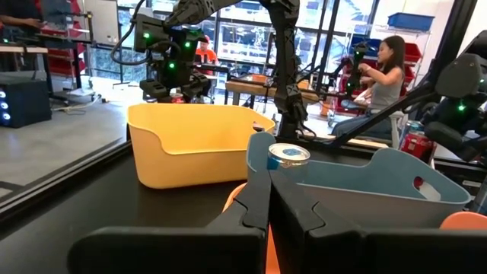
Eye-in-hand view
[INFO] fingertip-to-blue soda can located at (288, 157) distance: 0.195 m
